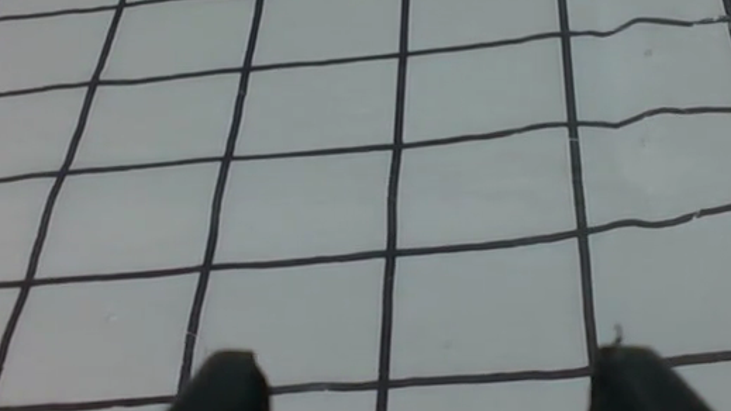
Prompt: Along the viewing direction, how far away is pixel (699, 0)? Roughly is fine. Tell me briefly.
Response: The distance from the camera to pixel (699, 0) is 35 cm.

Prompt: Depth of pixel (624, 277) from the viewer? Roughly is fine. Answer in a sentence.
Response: Seen from the camera, pixel (624, 277) lies at a depth of 28 cm.

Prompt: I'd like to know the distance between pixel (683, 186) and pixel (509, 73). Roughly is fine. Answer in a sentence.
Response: The direct distance between pixel (683, 186) and pixel (509, 73) works out to 6 cm.

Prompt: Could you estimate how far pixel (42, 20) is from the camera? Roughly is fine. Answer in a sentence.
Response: The distance between the camera and pixel (42, 20) comes out to 39 cm.

